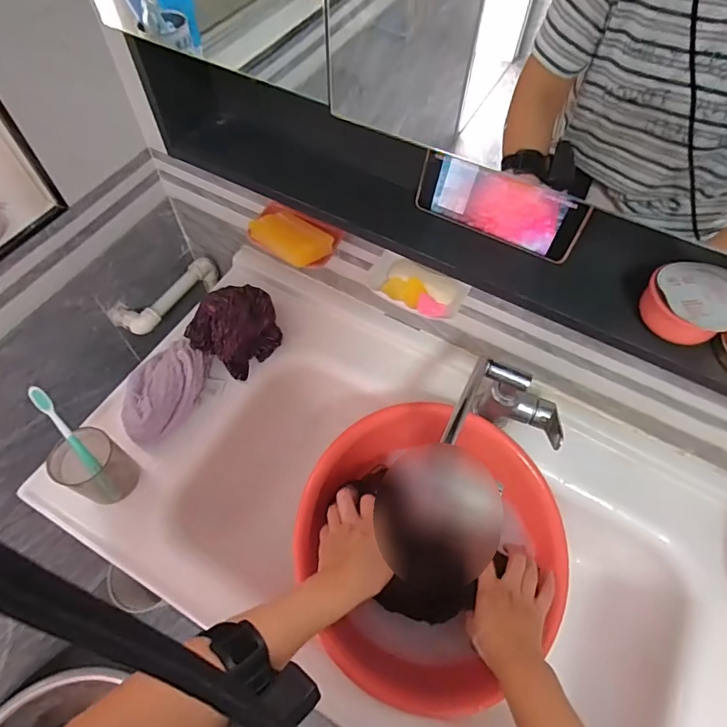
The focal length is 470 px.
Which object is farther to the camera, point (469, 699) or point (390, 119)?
point (390, 119)

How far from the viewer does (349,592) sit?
473 millimetres

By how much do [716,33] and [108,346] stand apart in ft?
3.57

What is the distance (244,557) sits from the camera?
0.71 metres

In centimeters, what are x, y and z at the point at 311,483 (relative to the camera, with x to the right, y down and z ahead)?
(-6.5, 15.1, 58.9)

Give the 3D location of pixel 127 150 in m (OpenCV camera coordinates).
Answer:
(-0.399, -0.360, 0.792)

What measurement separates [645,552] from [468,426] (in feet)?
0.99

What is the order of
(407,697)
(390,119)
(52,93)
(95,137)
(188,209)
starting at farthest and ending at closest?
(390,119) > (188,209) > (95,137) > (52,93) > (407,697)

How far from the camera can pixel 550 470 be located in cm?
72.0

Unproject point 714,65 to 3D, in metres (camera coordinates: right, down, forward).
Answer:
(0.439, -0.373, 0.587)

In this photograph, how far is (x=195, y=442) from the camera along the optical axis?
0.70 m

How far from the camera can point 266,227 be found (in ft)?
2.24

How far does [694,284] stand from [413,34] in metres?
1.64

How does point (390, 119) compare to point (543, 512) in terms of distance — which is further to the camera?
point (390, 119)

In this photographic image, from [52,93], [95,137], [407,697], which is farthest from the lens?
[95,137]

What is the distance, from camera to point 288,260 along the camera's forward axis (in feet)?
2.21

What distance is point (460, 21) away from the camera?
1.97m

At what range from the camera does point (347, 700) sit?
1.664 feet

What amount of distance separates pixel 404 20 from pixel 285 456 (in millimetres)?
1504

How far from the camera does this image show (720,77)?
590 mm

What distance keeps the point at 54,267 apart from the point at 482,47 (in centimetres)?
246.9

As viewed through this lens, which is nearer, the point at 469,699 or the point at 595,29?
the point at 469,699

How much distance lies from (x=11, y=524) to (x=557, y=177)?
121.2 cm
